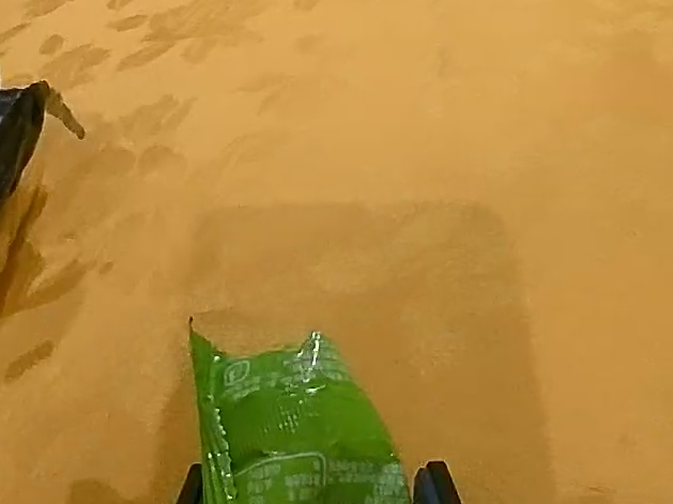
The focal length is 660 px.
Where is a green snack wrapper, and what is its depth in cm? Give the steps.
Location: (304, 478)
Edges: (204, 483), (405, 471)
Size in pixels = √((405 - 204)² + (483 - 471)²) = 201 px
Actual size ≈ 3.3 cm
Depth = focal length × actual size / size in pixels = 660 × 3.3 / 201 = 10.8 cm
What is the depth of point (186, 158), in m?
0.221
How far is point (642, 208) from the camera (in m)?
0.186
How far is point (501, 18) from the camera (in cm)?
27.1
